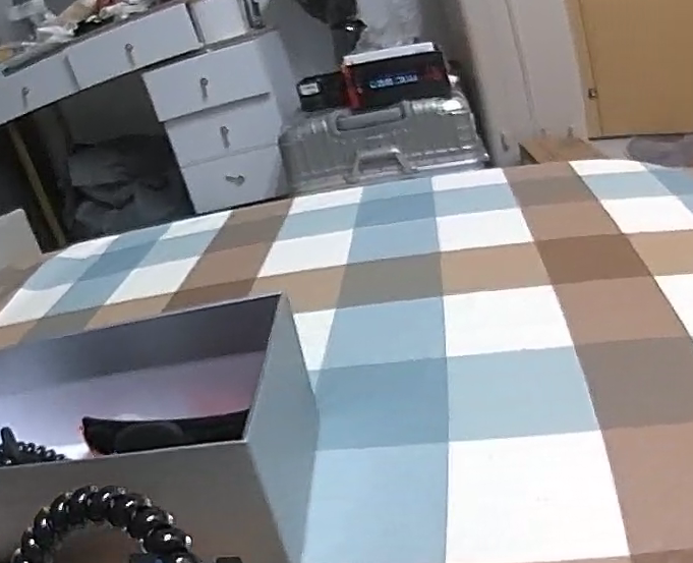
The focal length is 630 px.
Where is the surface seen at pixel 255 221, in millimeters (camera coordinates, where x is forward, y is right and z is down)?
(549, -78, -53)

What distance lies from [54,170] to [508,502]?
2215 mm

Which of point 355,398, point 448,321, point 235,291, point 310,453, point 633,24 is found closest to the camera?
point 310,453

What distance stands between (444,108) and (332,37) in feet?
2.275

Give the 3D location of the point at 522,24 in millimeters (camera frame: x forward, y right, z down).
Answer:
(1473, 474, -659)

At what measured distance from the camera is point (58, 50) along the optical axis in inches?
64.20

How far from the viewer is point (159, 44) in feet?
5.243

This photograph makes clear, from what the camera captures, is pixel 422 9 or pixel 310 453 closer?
pixel 310 453

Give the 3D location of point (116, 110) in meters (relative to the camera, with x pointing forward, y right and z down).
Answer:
(2.102, -0.784, -0.642)

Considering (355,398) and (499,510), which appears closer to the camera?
(499,510)

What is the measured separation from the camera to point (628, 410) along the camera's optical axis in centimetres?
24.1

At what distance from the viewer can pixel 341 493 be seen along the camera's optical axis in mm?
230

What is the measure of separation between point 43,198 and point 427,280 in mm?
1966

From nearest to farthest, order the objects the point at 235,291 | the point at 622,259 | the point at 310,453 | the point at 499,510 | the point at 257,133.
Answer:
the point at 499,510 → the point at 310,453 → the point at 622,259 → the point at 235,291 → the point at 257,133

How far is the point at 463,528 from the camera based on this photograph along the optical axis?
0.204 m

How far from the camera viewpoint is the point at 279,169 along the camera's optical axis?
176.9 cm

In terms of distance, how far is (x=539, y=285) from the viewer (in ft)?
1.147

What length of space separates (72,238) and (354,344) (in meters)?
1.947

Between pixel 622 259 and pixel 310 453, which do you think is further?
pixel 622 259

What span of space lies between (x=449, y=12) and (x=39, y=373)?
167.1 centimetres

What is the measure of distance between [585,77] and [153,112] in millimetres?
1494

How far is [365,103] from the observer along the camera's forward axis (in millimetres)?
1436

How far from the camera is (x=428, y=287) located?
370 millimetres
